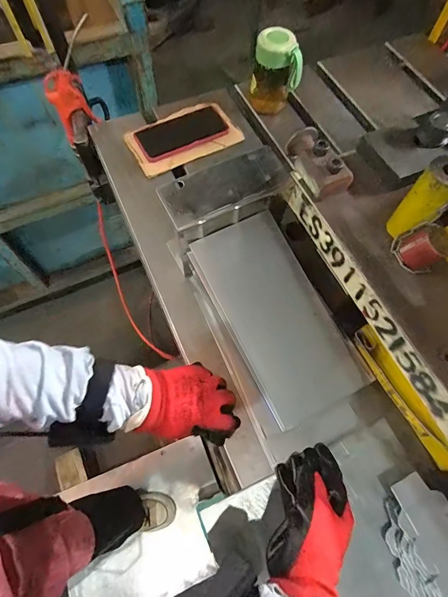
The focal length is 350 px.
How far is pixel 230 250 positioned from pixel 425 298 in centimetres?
24.2

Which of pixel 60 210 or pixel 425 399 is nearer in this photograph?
pixel 425 399

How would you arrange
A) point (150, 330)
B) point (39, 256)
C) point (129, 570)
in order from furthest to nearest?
1. point (150, 330)
2. point (39, 256)
3. point (129, 570)

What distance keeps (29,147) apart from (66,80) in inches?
15.93

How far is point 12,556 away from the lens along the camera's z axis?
1.346 feet

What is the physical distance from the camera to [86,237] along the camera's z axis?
1407 mm

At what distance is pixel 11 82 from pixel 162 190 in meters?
0.613

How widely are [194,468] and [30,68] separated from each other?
1173mm

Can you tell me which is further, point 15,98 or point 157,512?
point 157,512

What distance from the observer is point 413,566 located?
0.365 meters

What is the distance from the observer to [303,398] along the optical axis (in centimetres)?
48.0

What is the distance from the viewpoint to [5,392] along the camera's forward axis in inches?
12.83

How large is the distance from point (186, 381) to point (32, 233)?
1.191m

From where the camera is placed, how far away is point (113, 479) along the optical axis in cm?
113.5

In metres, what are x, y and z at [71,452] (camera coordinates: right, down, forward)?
(-0.502, 0.507, 1.146)

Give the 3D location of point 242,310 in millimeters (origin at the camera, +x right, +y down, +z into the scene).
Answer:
(26, 18, 505)

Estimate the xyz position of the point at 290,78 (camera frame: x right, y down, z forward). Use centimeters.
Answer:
(11.9, -39.6, 62.4)

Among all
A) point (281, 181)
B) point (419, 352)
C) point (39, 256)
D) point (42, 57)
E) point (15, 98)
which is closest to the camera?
point (419, 352)

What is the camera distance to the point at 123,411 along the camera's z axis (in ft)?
1.212

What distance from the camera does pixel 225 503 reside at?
40.9 centimetres

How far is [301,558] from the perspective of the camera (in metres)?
0.294

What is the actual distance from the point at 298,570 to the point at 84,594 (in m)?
1.070

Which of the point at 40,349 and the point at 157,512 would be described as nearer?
the point at 40,349
